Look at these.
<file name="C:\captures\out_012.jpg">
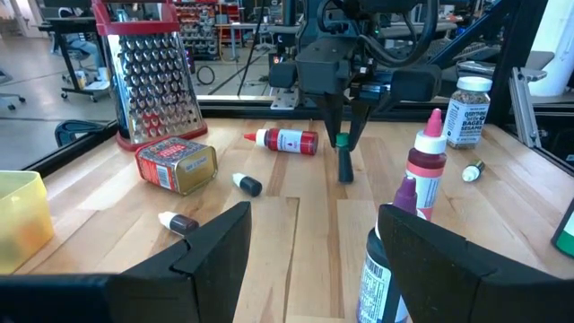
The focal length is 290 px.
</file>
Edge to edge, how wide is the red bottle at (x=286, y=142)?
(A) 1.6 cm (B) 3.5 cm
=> (B) 3.5 cm
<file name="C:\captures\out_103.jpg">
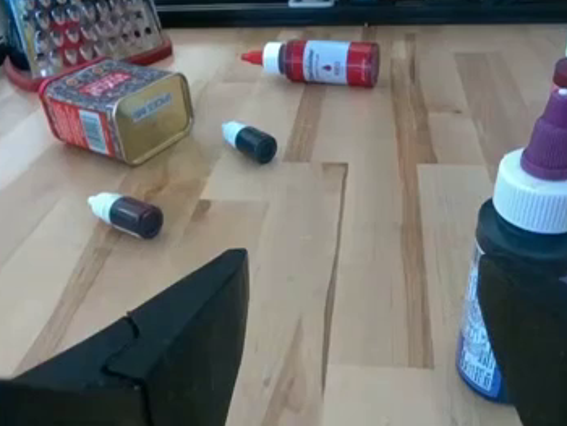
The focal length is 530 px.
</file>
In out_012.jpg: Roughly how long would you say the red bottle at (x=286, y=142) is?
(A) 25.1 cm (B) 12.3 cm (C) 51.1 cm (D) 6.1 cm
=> (B) 12.3 cm
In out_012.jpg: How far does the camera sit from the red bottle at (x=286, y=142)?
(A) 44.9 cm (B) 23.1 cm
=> (A) 44.9 cm
